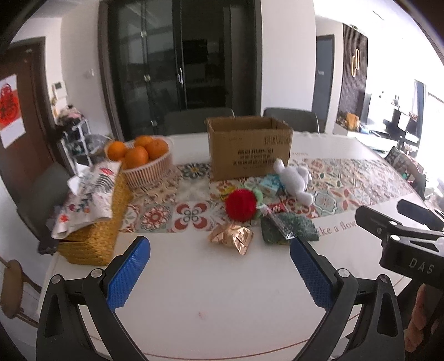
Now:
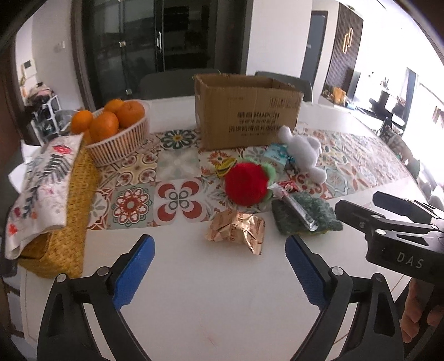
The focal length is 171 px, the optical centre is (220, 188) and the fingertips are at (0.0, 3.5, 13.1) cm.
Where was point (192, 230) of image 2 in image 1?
[198, 236]
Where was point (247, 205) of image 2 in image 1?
[241, 220]
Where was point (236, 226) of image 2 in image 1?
[228, 233]
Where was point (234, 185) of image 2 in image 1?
[230, 206]
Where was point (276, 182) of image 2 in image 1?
[265, 204]
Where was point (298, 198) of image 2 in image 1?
[282, 216]
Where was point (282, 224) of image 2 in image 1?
[265, 234]
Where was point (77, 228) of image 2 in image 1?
[113, 228]
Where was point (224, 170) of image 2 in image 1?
[226, 195]
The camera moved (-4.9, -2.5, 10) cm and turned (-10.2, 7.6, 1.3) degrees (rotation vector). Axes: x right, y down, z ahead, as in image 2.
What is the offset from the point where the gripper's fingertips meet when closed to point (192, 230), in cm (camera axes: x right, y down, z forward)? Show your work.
Same point in image 1: (198, 236)
Lens distortion: small
Corrected for the turn = (198, 236) rotated by (10.2, -7.6, -1.3) degrees = (176, 206)
Shift in y = 206 − 230 = -24 px
Pixels from centre = 206 − 188 = 18 px
Depth = (focal length × move down − pixels from centre × move ahead) ÷ shift = (171 × (-2.5) − 18 × 10) ÷ (-24) = (-427.5 − 180) ÷ (-24) = -607.5 ÷ (-24) = 25.3 cm
Right of the camera ≈ -4.3 cm
Down from the camera ≈ 6.4 cm
From the fingertips = (right, down, depth) − fingertips = (-4.3, 6.4, 25.3) − (0.0, 3.5, 13.1) = (-4.3, 2.9, 12.2) cm
If I closed now, would that point be between the fingertips? no
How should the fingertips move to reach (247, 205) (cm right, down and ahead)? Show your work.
Same point in image 1: (241, 220)
Lens distortion: small
Corrected for the turn = (241, 220) rotated by (10.2, -7.6, -1.3) degrees = (218, 189)
Shift in x = 218 − 247 = -29 px
Pixels from centre = 218 − 220 = -2 px
Depth = (focal length × move right − pixels from centre × move ahead) ÷ shift = (171 × (-4.9) − (-2) × 10) ÷ (-29) = (-837.9 − (-20)) ÷ (-29) = -817.9 ÷ (-29) = 28.2 cm
Right of the camera = (x − centre x) × depth ÷ focal length = (247 − 220) × 28.2 ÷ 171 = 4.5 cm
Down from the camera = (y − centre y) × depth ÷ focal length = (205 − 188) × 28.2 ÷ 171 = 2.8 cm
From the fingertips = (right, down, depth) − fingertips = (4.5, 2.8, 28.2) − (0.0, 3.5, 13.1) = (4.5, -0.7, 15.1) cm
If I closed now, would that point be between the fingertips? no
